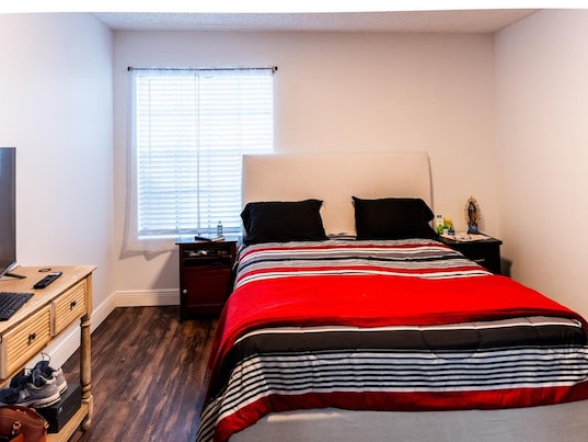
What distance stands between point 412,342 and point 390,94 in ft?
9.39

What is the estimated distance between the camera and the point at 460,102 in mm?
3975

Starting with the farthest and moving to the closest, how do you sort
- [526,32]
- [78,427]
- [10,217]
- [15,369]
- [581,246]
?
[526,32], [581,246], [78,427], [10,217], [15,369]

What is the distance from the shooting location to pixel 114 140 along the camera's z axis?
12.7ft

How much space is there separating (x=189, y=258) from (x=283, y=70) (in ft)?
6.08

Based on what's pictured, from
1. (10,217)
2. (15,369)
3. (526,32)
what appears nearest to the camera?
(15,369)

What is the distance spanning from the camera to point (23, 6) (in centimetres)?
53

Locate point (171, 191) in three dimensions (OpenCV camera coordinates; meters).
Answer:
(-1.10, -0.27, 3.91)

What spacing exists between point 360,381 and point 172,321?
2.31 m

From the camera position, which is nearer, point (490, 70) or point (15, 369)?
point (15, 369)

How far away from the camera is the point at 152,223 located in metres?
3.92

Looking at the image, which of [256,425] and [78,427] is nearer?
[256,425]

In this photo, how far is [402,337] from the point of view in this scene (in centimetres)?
163

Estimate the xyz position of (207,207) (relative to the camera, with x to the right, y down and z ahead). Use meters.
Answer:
(-0.78, -0.12, 3.92)

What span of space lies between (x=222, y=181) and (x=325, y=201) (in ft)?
3.13

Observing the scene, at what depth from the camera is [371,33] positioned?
390cm

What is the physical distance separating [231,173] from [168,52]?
120 centimetres

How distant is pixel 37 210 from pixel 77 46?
1301 millimetres

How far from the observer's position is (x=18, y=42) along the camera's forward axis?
7.50 feet

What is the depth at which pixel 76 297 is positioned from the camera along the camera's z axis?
6.14ft

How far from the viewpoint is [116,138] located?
388cm

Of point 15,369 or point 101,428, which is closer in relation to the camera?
point 15,369

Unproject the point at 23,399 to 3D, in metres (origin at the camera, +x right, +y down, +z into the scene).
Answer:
(-1.11, 0.73, 1.78)
